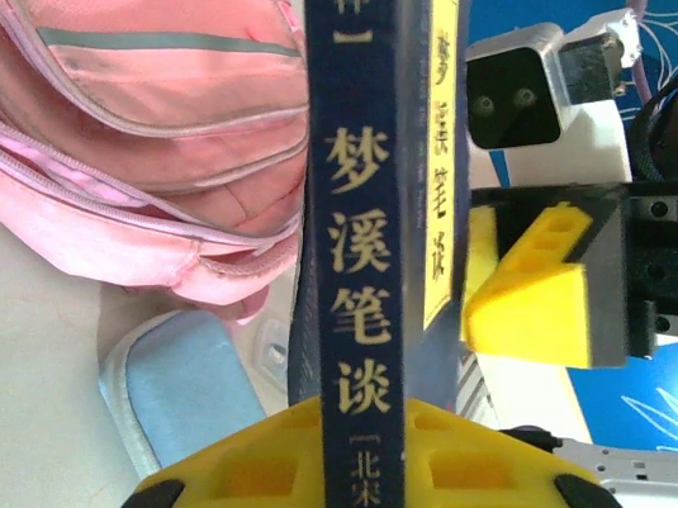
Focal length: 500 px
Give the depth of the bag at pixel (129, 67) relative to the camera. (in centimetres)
26.8 cm

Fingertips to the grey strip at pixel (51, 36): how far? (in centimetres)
24.6 cm

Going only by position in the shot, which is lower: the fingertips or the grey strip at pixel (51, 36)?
the fingertips

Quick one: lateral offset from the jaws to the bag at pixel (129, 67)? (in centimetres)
left by 12.8 cm

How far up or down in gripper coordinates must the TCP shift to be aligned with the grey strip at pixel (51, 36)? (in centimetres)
up by 5.7 cm

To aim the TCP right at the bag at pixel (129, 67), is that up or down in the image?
up

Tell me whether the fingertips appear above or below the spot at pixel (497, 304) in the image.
below

